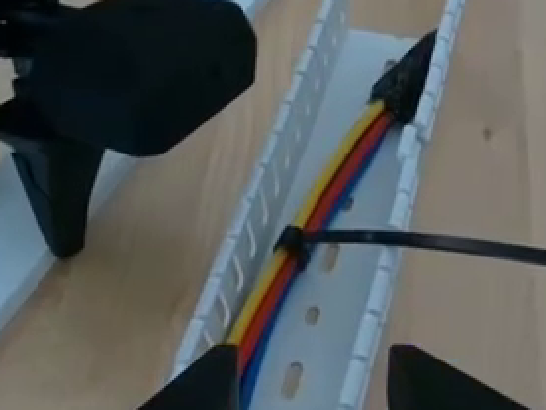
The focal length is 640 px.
The range from the camera to the slotted white channel seen at (299, 397) is 209 mm.
The range from the camera to pixel (533, 208) is 245 mm.
The range from the camera to pixel (277, 48) is 308 mm.
The range from the camera to pixel (52, 187) is 225 mm.
The range from the camera to pixel (252, 337) is 210 mm.
The range from the camera to pixel (208, 260) is 244 mm.
The scene depth at pixel (58, 214) is 233 mm.
The distance between the lens and pixel (525, 383) is 205 mm.
